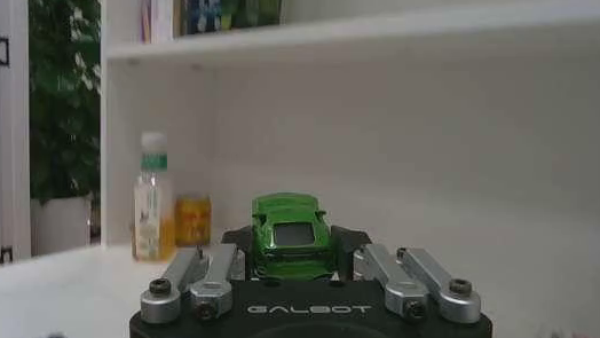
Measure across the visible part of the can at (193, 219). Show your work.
True span ≈ 5.7 cm
Edge pixels: (176, 219), (210, 219)
Span in pixels = 210 - 176 = 34 px
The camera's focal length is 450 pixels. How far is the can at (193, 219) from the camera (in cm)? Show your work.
Depth = focal length × true span / span in pixels = 450 × 5.7 / 34 = 75.4 cm
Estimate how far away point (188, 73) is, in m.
0.87
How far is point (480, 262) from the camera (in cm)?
58.7
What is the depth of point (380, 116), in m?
0.67
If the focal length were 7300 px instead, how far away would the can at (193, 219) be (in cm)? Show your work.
Depth = focal length × true span / span in pixels = 7300 × 5.7 / 34 = 1223.8 cm
